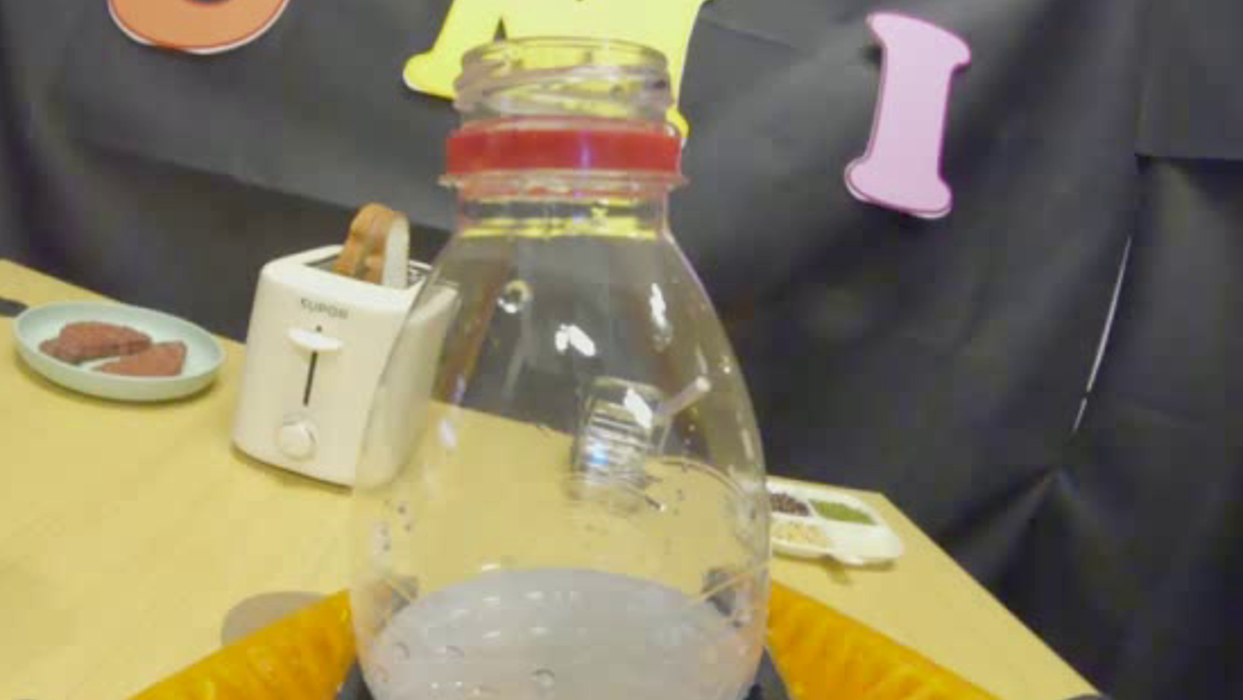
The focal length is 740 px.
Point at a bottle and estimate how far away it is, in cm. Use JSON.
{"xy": [560, 513], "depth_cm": 8.7}
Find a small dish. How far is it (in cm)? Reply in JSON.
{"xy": [838, 522], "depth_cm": 62.3}
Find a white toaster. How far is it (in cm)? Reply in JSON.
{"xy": [315, 363], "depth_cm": 49.2}
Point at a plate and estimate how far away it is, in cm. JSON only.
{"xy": [118, 350], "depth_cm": 62.3}
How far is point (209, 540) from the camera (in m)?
0.395
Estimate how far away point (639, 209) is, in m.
0.096
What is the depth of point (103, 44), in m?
0.807
